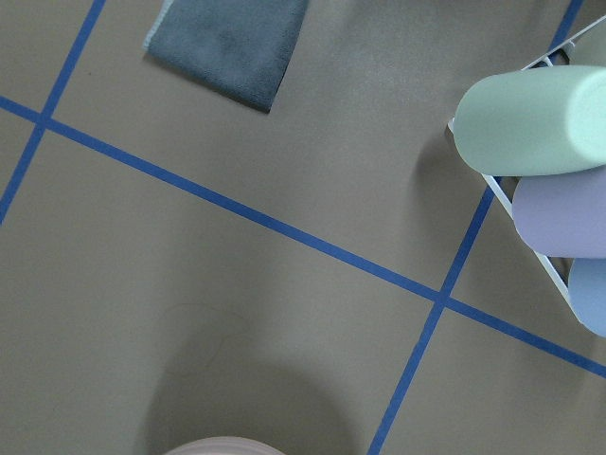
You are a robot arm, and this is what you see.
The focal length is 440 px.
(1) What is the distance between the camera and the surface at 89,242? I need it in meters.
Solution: Somewhere near 0.397 m.
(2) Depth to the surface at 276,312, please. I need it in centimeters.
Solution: About 39.8 cm.
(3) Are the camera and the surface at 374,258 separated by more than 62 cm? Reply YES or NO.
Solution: NO
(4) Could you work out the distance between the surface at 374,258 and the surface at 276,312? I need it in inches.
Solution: The distance is about 4.0 in.
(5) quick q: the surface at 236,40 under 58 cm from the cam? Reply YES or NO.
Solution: YES
